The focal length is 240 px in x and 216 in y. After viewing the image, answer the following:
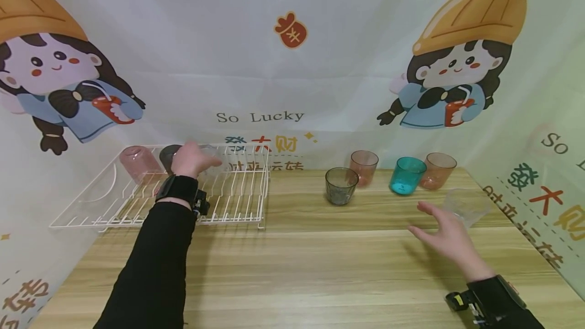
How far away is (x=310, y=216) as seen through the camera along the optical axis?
23.60 inches

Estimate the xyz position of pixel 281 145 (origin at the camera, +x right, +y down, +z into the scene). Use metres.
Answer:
(-0.053, -0.059, 0.677)

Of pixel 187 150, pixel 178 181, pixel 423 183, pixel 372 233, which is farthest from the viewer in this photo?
pixel 423 183

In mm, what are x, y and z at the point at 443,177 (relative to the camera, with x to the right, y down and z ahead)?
(393, 41, 647)

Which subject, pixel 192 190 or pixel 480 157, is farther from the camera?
pixel 480 157

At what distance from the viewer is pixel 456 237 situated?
414 millimetres

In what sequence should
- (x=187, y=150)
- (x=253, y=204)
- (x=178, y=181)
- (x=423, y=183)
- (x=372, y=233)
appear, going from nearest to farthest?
(x=178, y=181), (x=187, y=150), (x=372, y=233), (x=253, y=204), (x=423, y=183)

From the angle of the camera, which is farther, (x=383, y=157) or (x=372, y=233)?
(x=383, y=157)

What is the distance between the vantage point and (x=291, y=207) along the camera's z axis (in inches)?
24.59

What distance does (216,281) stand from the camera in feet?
1.551

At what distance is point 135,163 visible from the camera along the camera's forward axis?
0.623 metres

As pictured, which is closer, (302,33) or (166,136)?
(302,33)

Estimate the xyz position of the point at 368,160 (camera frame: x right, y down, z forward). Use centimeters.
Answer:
(19.7, -0.9, 67.2)

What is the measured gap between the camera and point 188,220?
387 millimetres

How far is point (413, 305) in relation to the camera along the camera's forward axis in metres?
0.432

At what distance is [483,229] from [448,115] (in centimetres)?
31.2

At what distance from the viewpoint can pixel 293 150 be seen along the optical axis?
0.688 m

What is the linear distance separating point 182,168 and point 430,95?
570 millimetres

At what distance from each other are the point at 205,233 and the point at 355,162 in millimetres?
431

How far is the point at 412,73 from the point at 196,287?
65.9 centimetres

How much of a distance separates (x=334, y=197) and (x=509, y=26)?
0.525 meters

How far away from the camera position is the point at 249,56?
1.510ft

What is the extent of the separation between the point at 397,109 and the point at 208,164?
1.523 ft
